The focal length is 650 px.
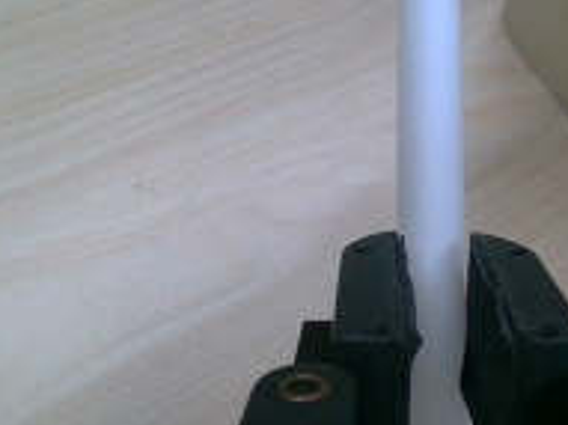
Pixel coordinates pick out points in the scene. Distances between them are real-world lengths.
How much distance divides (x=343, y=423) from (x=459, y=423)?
0.116 ft

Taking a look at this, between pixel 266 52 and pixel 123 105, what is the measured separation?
0.05 m

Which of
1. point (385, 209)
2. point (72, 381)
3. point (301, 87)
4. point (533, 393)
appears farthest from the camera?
point (301, 87)

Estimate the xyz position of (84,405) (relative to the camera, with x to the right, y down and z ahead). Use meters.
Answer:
(-0.053, 0.053, 0.181)

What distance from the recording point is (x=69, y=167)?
0.703 ft

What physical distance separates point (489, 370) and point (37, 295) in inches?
5.84

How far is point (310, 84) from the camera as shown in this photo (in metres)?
0.23

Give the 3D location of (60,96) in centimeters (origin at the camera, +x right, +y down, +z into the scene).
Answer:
(-7.1, -3.7, 22.7)

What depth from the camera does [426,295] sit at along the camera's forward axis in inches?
4.02

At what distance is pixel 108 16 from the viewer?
24.1 centimetres

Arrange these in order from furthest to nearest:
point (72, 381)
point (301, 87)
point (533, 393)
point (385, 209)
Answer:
point (301, 87), point (385, 209), point (72, 381), point (533, 393)

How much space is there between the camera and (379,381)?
0.255ft

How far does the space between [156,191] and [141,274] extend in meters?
0.03

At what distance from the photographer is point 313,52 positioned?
23.3 cm

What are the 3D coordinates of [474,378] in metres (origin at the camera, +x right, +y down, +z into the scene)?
(0.028, 0.024, 0.090)

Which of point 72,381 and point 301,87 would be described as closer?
point 72,381

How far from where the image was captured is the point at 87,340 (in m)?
0.19

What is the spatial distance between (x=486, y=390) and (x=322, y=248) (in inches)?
4.59

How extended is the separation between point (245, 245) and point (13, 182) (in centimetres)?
7.4

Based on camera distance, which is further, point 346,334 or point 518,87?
point 518,87

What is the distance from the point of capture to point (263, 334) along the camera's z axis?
0.615 ft

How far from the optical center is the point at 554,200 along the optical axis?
203mm

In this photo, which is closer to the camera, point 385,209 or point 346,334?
point 346,334
